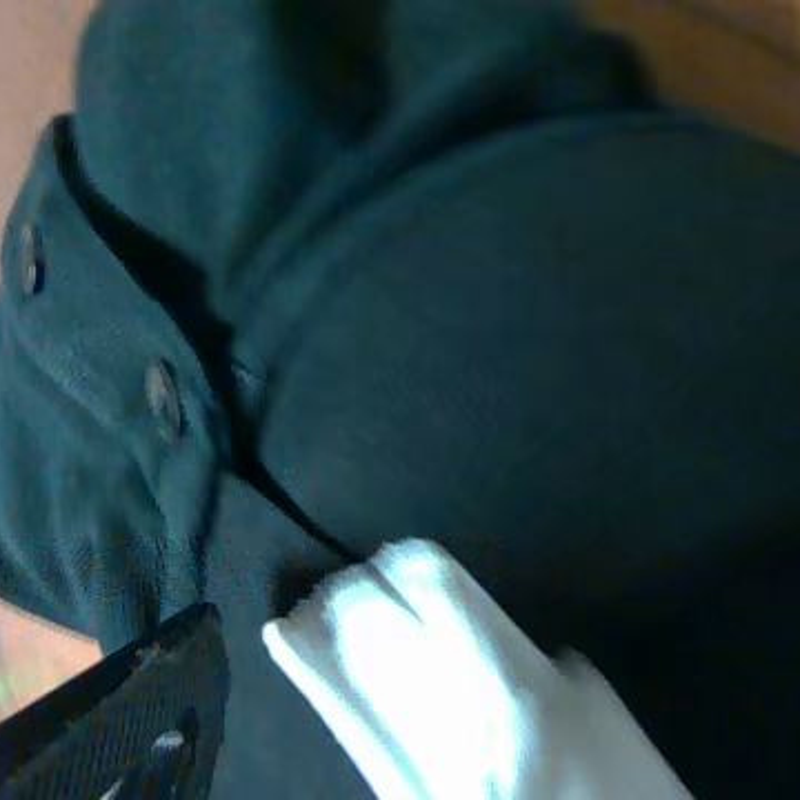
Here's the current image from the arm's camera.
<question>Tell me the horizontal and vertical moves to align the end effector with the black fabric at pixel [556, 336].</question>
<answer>right 0.6 centimetres and up 4.1 centimetres</answer>
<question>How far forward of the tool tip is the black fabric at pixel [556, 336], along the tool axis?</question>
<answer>1.1 centimetres</answer>
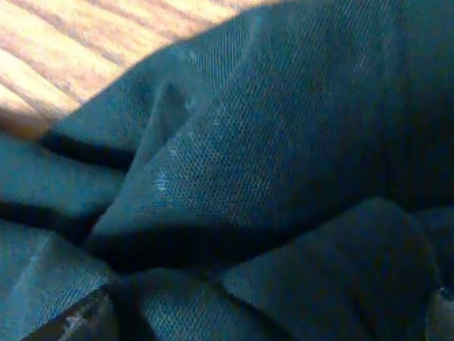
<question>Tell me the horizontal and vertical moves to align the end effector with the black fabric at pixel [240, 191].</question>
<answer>left 0.7 centimetres and up 1.9 centimetres</answer>
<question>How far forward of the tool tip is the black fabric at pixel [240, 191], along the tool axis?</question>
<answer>2.4 centimetres</answer>
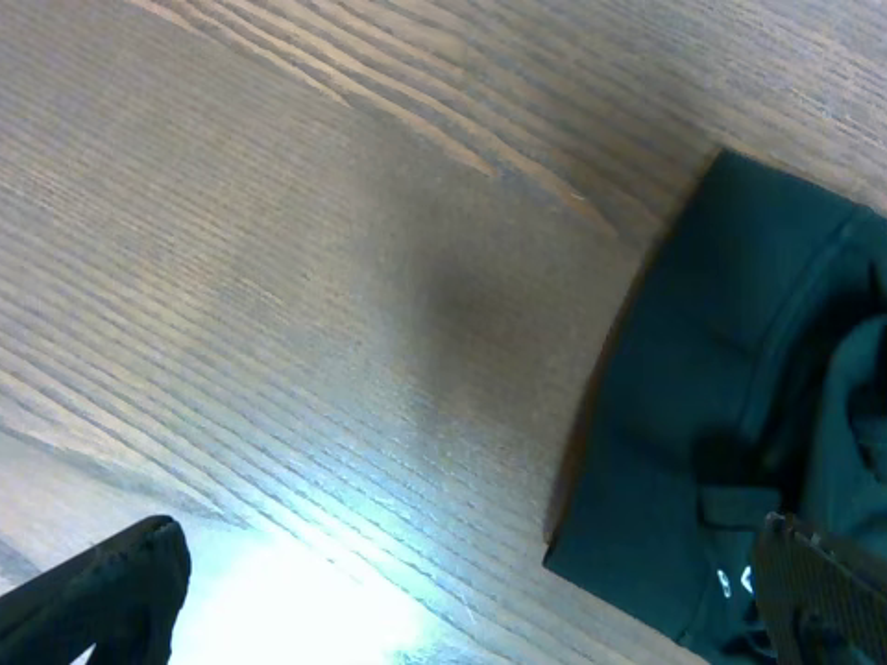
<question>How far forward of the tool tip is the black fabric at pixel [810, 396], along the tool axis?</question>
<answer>13.5 centimetres</answer>
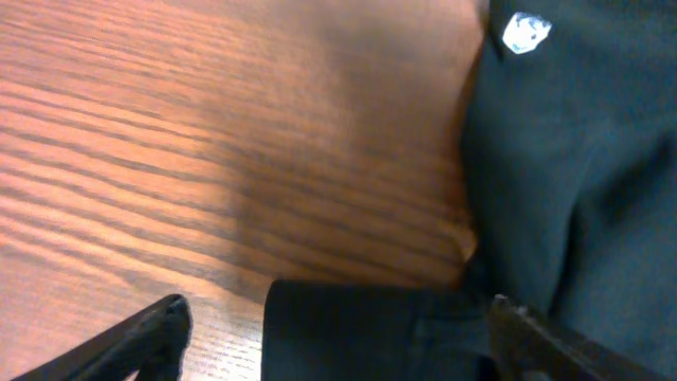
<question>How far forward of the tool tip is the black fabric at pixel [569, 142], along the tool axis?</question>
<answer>8.7 centimetres</answer>
